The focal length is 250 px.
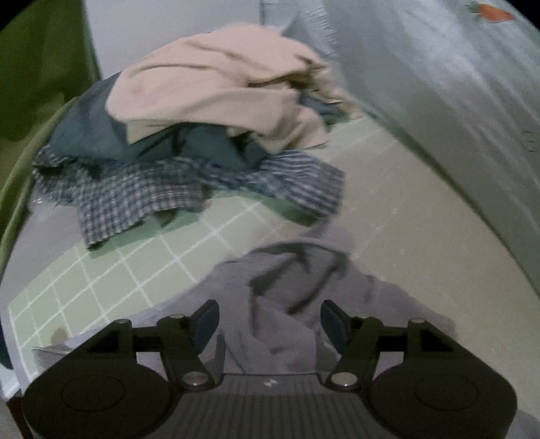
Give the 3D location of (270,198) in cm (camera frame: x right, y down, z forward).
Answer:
(0.2, -5.1, 28.2)

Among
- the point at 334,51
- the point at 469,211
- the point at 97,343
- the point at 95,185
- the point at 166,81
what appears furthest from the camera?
the point at 334,51

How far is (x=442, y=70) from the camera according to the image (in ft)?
0.754

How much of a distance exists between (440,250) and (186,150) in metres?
0.332

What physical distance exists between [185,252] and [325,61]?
0.471m

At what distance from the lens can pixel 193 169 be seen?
0.263 metres

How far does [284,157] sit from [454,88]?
27.9cm

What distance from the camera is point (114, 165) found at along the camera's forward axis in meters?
0.254

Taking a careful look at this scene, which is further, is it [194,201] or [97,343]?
[194,201]

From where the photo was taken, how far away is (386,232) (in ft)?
0.897

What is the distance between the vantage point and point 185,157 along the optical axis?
261mm

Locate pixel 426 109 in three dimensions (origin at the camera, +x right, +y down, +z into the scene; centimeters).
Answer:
(25.1, -21.2, 30.2)

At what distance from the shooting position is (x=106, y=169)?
0.840 ft

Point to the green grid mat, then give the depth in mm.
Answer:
(111, 270), 220 mm

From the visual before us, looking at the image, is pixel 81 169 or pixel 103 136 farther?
pixel 81 169

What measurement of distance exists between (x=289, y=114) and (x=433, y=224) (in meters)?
0.234

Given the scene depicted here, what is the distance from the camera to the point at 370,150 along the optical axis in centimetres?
35.5

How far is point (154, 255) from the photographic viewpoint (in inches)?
9.20

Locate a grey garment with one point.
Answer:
(290,304)
